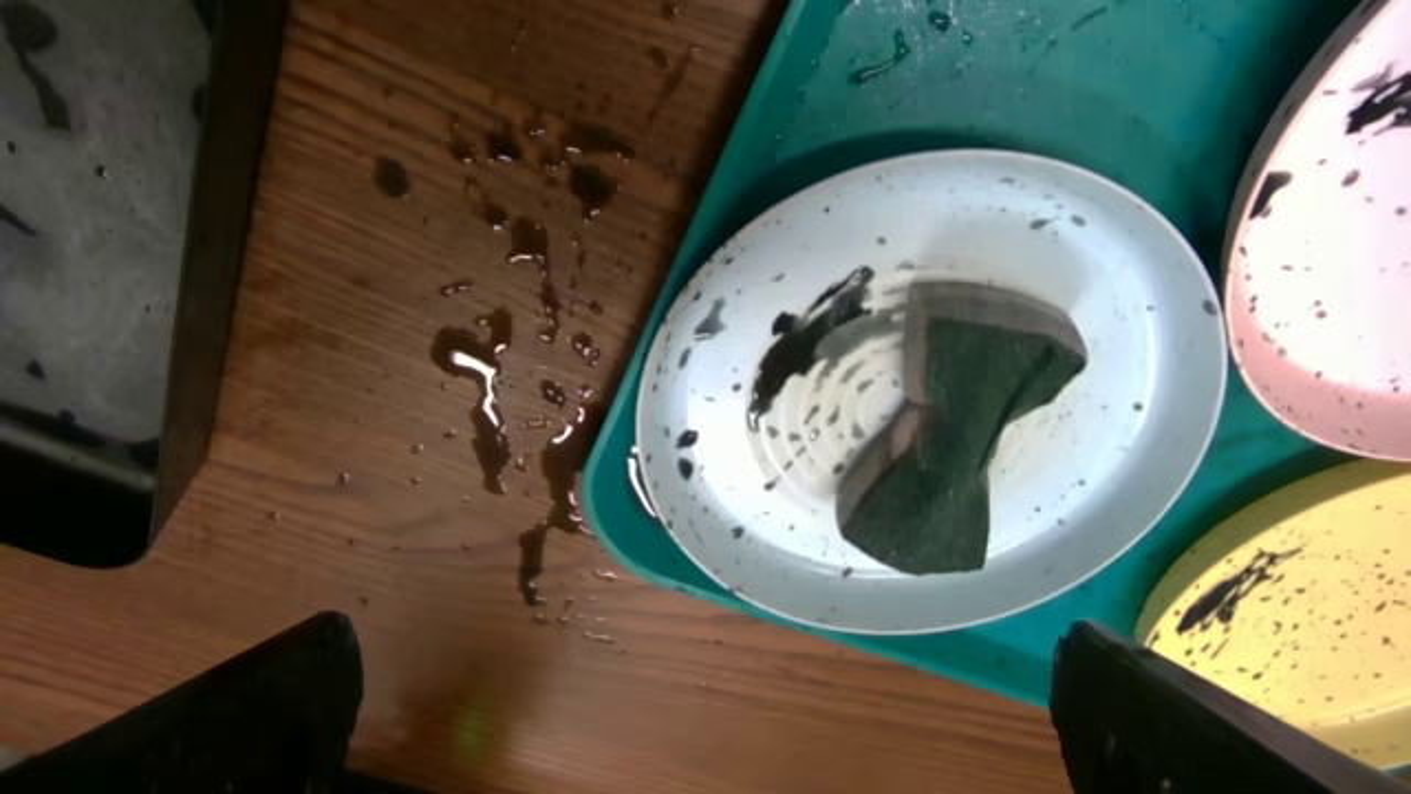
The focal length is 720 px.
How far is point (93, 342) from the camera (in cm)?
24.1
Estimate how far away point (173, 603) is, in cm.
31.5
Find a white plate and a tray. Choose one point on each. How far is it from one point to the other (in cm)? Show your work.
White plate: pixel (1002, 219), depth: about 21.4 cm
Tray: pixel (1129, 87), depth: about 19.4 cm
Gap across the image: about 4.2 cm
Depth gap = 21.4 - 19.4 = 2.0 cm
Distance = sqrt(gap across the image^2 + depth gap^2) = sqrt(4.2^2 + 2.0^2) = 4.7 cm
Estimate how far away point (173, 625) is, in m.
0.323
